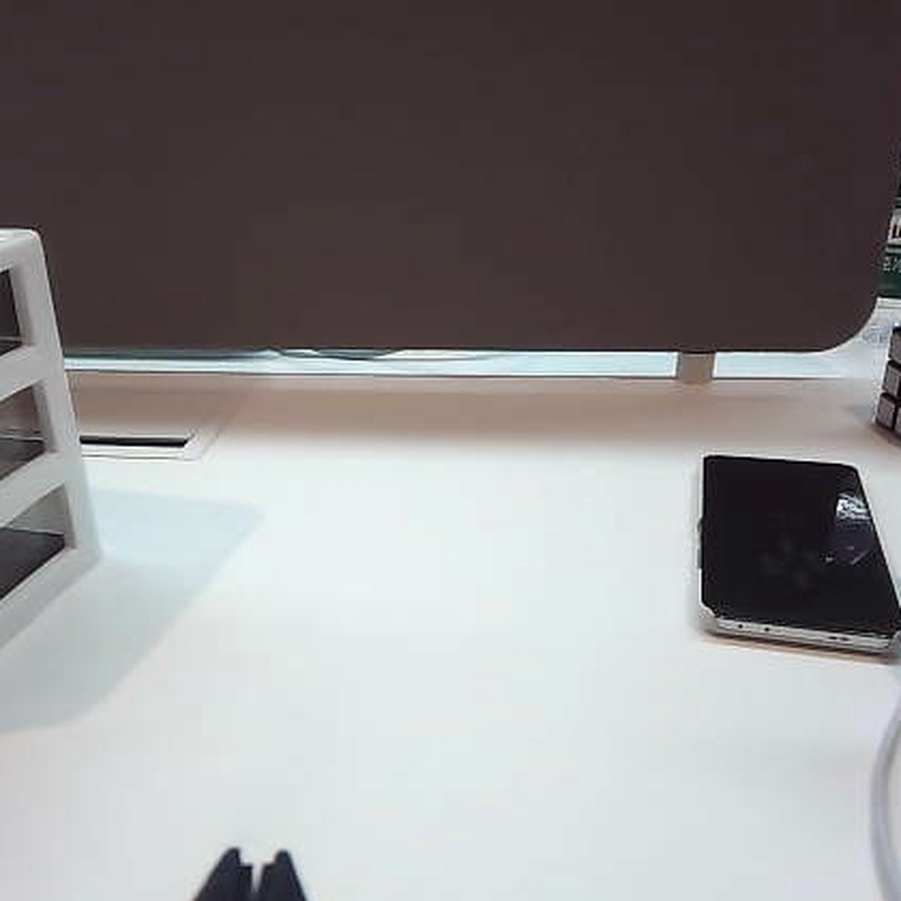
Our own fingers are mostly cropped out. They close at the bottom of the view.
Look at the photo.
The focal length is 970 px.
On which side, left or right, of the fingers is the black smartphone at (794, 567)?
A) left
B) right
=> B
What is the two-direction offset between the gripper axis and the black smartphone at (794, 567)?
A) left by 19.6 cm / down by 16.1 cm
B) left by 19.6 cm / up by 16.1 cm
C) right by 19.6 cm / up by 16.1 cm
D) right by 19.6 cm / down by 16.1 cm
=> D
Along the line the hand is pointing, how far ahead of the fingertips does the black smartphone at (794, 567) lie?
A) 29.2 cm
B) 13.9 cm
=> A
